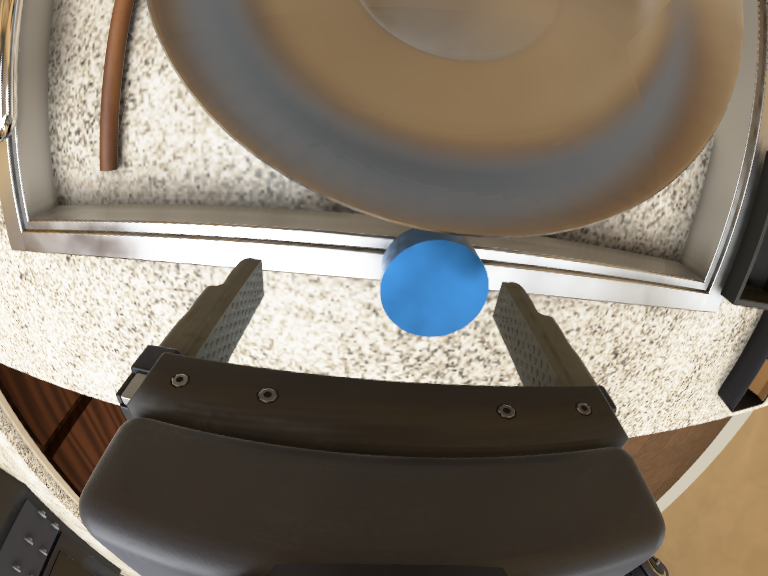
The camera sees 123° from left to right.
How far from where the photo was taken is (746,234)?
0.633ft

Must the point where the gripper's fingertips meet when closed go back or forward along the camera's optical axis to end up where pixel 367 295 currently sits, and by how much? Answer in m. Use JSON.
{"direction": "forward", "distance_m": 0.109}

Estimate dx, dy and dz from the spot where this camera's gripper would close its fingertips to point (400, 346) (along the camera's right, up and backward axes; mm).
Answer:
(15, -49, -133)

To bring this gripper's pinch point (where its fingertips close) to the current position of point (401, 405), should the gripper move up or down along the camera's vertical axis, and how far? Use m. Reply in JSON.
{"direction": "down", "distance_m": 0.024}

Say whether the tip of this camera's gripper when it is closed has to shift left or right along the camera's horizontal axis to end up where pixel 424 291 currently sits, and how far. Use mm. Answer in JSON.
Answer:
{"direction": "right", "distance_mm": 23}

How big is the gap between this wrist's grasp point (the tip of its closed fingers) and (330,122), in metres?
0.094

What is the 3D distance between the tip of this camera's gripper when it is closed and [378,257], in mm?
49

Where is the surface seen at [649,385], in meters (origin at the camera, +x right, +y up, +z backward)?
(0.319, -0.117, -0.336)

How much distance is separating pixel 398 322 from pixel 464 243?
0.188 ft

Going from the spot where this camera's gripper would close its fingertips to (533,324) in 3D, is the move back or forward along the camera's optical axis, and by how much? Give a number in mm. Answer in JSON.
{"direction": "back", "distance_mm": 34}

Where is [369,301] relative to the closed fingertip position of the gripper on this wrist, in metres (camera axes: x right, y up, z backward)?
(-0.010, -0.010, -0.112)

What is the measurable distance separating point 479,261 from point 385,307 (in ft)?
0.186

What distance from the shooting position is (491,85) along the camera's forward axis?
0.188 metres

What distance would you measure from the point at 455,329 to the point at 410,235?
0.060m

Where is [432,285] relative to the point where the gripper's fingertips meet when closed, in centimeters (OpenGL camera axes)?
(2.7, 0.2, -2.6)

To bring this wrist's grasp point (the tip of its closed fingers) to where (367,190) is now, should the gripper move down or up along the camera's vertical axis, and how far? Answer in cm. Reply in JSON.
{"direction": "up", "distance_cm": 4.4}

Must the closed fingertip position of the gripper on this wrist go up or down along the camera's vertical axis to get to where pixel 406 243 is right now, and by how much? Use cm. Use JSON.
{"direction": "up", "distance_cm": 2.4}

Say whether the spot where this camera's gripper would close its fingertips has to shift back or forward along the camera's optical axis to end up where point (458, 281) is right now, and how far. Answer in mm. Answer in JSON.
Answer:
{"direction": "forward", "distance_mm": 25}

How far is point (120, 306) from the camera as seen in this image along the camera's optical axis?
0.278 meters

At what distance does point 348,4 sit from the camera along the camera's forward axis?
0.548 ft
